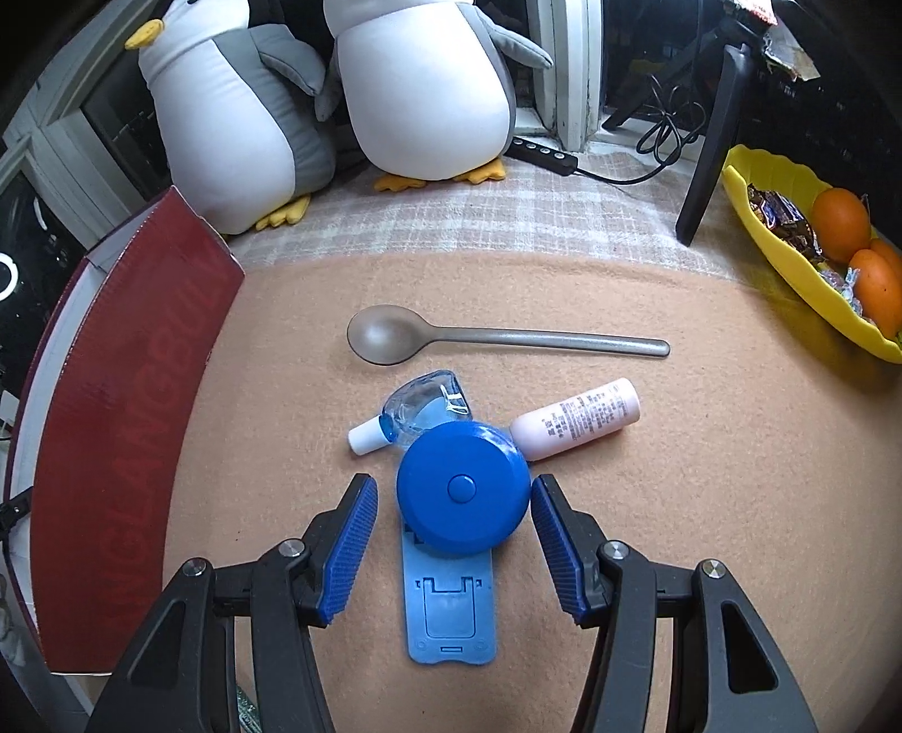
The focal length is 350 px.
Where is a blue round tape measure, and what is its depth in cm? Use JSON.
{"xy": [461, 474], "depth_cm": 11.9}
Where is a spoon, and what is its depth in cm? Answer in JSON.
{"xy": [383, 334], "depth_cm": 17.1}
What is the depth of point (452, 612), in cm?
12.0
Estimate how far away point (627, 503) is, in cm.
13.1
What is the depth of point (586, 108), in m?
0.206
